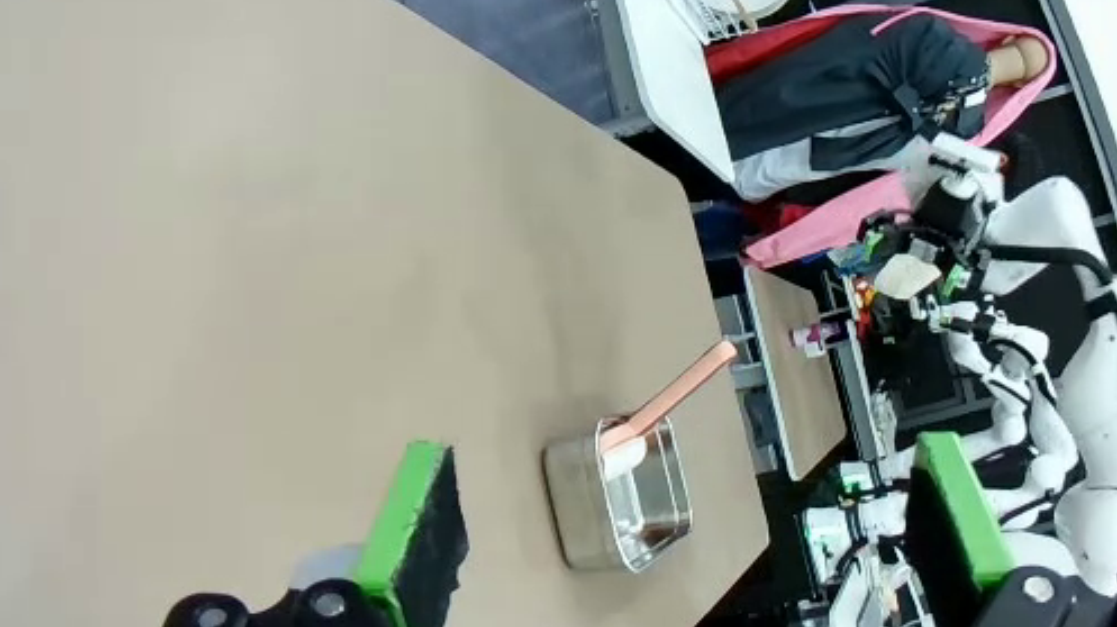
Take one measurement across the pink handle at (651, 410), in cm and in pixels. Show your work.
True size ≈ 13.5 cm
Edge pixels: (601, 451), (733, 346)
Size in pixels = √((733 - 601)² + (451 - 346)²) = 169 px
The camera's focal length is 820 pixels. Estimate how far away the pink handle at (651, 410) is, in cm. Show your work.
Depth = focal length · true size / size in pixels = 820 · 13.5 / 169 = 65.5 cm
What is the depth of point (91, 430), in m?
0.270
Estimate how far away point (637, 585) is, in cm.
71.4
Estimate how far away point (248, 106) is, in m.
0.421
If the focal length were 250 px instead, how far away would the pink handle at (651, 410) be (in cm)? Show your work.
Depth = focal length · true size / size in pixels = 250 · 13.5 / 169 = 20.0 cm
